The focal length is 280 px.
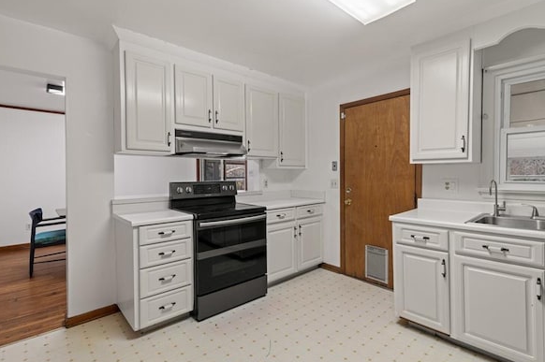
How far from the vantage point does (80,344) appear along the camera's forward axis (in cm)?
204

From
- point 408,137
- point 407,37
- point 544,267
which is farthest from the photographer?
point 408,137

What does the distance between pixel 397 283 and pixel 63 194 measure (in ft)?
18.3

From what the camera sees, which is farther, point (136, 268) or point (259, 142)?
point (259, 142)

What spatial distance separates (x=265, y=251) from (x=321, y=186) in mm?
1227

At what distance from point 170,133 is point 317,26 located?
1.52 metres

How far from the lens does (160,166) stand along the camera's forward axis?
308 centimetres

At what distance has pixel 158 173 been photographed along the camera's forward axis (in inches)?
122

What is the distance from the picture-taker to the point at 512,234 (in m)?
1.66

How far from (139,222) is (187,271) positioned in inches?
23.1

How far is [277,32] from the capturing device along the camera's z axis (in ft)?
7.39

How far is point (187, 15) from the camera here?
2002mm

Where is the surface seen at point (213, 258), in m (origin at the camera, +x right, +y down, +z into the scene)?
(-0.51, 0.67, 2.42)

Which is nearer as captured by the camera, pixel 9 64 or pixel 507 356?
pixel 507 356

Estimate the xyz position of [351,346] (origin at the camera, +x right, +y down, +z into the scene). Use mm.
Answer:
(564, 1180, 1977)

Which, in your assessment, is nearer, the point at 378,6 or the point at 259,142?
the point at 378,6

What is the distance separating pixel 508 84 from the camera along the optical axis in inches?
86.1

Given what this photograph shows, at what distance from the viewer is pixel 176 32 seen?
2.24 meters

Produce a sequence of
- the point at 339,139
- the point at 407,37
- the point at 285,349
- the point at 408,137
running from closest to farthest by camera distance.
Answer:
1. the point at 285,349
2. the point at 407,37
3. the point at 408,137
4. the point at 339,139

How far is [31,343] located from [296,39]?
314 centimetres

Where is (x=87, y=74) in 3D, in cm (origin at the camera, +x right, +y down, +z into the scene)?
(-156, -90, 236)

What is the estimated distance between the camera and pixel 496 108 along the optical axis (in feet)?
7.29

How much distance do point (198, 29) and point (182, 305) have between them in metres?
2.23
